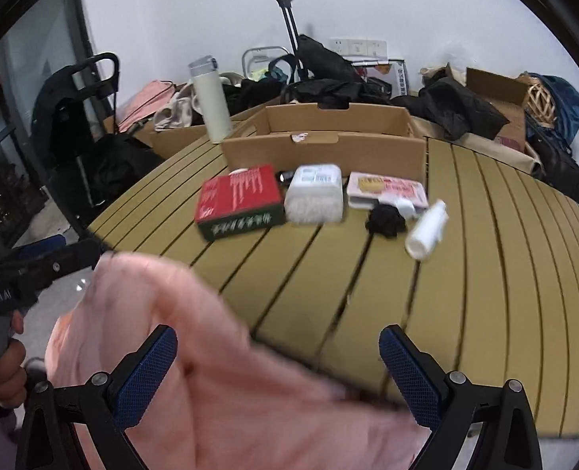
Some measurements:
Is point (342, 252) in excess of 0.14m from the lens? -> Yes.
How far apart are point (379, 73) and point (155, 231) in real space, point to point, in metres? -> 0.942
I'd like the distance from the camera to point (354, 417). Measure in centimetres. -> 11.1
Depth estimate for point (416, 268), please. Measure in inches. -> 8.9
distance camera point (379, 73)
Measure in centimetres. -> 75.9
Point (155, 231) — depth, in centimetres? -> 33.4
